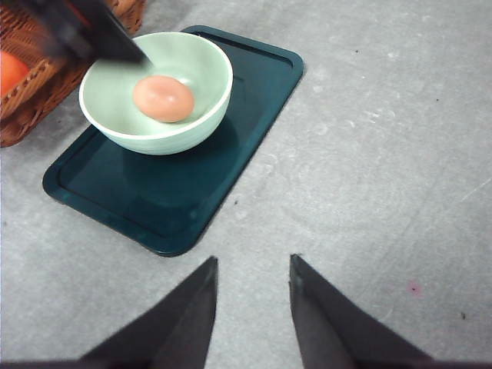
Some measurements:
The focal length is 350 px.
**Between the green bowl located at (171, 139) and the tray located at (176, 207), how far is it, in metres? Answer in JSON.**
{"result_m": 0.063}

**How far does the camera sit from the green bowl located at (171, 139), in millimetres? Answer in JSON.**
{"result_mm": 280}

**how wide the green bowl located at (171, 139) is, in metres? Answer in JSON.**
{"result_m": 0.128}

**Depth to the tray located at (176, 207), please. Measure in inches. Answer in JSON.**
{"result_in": 12.0}

